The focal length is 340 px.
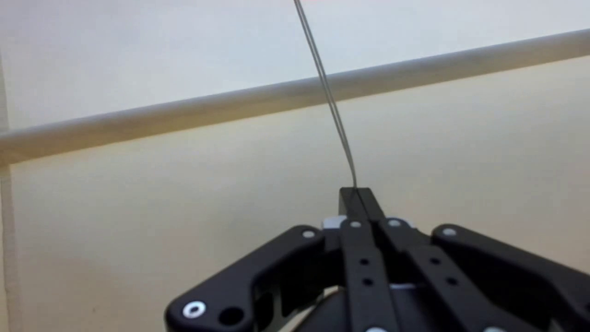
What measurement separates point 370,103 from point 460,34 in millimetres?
109

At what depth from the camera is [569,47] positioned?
312mm

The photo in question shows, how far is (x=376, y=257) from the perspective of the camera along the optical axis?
0.327 ft

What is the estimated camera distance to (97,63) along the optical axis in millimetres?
292

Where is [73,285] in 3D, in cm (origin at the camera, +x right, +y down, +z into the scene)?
(-16.5, 8.7, 25.0)

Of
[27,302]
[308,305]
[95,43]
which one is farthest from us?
[95,43]

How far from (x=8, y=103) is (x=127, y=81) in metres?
0.096

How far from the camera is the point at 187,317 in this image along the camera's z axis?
83mm

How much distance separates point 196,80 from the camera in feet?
0.952

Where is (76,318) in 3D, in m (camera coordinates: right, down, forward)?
(-0.160, 0.109, 0.246)

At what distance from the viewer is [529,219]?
0.920ft

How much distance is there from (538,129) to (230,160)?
271 millimetres

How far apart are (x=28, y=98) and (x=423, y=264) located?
13.04 inches

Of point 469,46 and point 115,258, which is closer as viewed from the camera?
point 115,258

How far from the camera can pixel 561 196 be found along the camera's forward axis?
289 mm

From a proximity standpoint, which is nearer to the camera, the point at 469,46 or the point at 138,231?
the point at 138,231

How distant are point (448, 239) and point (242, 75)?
22.7 centimetres

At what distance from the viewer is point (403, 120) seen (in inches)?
11.43

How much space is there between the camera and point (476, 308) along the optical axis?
0.251ft

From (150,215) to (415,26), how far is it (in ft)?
0.921

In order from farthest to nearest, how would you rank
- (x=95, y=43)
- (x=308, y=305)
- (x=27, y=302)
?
1. (x=95, y=43)
2. (x=27, y=302)
3. (x=308, y=305)

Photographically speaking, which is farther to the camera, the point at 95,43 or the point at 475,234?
the point at 95,43

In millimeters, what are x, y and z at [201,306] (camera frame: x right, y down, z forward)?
(-24, 36, 86)
